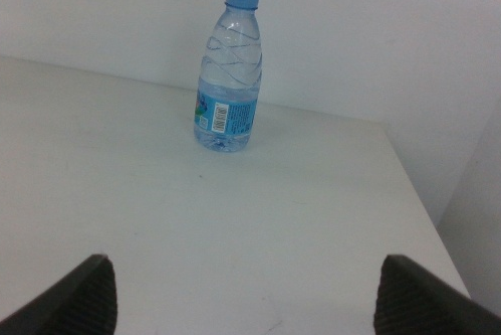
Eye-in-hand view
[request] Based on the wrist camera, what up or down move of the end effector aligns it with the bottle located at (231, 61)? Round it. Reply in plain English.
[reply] Around 1cm up, I think.
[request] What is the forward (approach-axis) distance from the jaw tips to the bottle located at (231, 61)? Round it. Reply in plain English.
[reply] I'd say 35cm.
